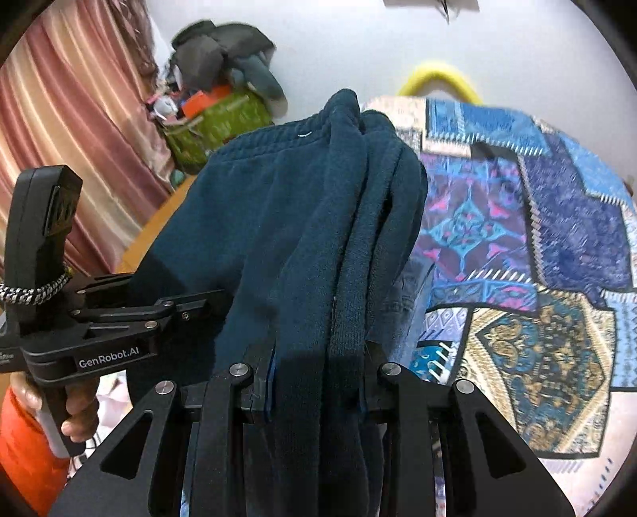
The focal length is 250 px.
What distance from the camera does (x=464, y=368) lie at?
15.4 centimetres

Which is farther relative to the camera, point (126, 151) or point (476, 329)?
point (126, 151)

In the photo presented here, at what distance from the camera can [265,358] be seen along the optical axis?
3.21 inches

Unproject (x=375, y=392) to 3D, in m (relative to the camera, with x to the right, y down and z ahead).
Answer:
(0.020, 0.040, 0.067)

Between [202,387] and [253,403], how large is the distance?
0.020m

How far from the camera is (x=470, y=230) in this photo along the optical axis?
28.0 centimetres

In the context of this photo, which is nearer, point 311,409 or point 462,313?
point 311,409

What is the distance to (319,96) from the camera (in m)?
1.180

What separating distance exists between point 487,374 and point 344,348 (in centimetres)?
15.4

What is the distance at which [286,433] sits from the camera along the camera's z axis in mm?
69

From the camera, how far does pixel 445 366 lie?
0.164 metres

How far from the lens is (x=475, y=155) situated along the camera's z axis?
12.13 inches

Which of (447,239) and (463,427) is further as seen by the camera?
(447,239)

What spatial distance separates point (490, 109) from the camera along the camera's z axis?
34.0 cm

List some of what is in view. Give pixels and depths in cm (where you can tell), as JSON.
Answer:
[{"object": "patchwork bedspread", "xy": [517, 247], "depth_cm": 22.6}, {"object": "yellow hoop", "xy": [438, 75]}, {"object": "pants", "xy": [318, 222]}, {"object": "green bag", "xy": [219, 123], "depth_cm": 107.8}]

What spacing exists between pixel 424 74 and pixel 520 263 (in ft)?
3.517

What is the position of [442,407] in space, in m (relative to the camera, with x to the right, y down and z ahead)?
(0.041, 0.045, 0.059)

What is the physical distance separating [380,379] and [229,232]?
143mm
